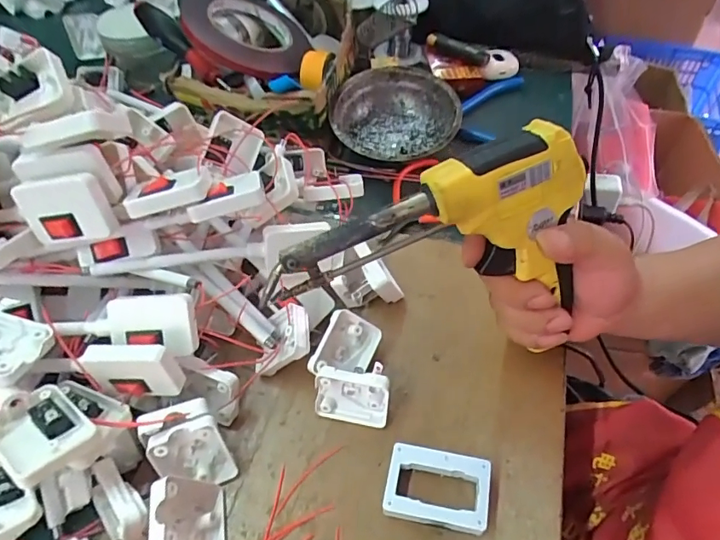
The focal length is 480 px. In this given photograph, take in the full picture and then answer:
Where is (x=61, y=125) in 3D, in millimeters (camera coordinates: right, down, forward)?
(-161, -79, 275)

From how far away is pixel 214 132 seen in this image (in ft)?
1.21

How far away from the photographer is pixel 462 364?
13.66 inches

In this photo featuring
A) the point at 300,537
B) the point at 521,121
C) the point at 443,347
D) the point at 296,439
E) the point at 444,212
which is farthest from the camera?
the point at 521,121

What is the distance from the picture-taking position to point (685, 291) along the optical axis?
33.1cm

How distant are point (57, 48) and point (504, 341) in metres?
0.77

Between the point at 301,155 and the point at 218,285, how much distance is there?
0.13 metres

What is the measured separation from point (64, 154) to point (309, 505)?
0.828 ft

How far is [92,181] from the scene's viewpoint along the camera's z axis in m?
0.28

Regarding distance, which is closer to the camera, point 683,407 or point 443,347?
point 443,347

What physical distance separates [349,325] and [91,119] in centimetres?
19.6

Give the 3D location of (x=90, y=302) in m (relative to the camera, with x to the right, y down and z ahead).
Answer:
(-0.183, 0.023, 0.345)

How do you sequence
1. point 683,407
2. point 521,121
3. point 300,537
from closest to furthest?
1. point 300,537
2. point 521,121
3. point 683,407

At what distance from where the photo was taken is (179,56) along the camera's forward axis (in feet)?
1.66

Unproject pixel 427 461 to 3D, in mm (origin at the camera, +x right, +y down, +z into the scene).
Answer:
(42, 117, 291)

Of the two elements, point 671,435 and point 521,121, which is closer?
point 671,435

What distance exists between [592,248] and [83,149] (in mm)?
300

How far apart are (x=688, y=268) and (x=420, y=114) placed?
0.977ft

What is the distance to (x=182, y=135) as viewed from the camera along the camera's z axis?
38.7 centimetres

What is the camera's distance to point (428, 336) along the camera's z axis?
36.2cm

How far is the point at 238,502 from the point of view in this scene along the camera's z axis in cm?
29.9

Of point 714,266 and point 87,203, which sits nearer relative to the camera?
point 87,203

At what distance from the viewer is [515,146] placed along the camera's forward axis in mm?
249
